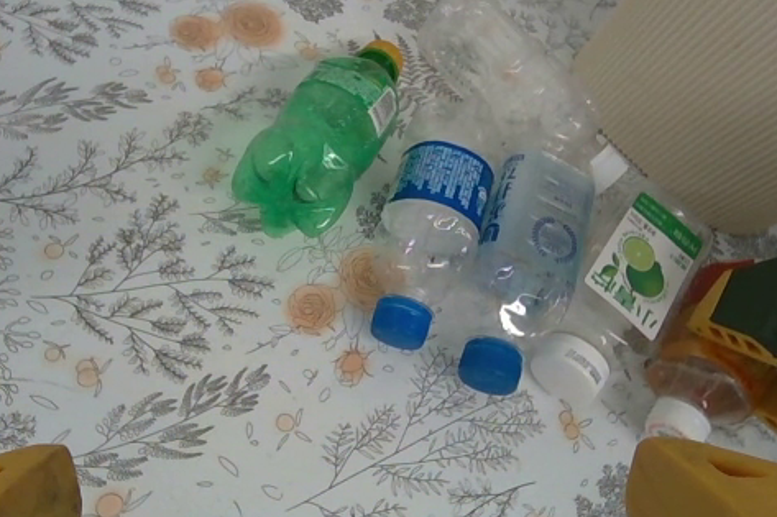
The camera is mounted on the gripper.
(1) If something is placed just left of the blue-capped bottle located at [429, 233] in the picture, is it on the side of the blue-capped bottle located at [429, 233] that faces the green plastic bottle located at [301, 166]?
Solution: Yes
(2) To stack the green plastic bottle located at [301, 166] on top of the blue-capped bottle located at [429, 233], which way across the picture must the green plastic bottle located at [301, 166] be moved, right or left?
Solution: Right
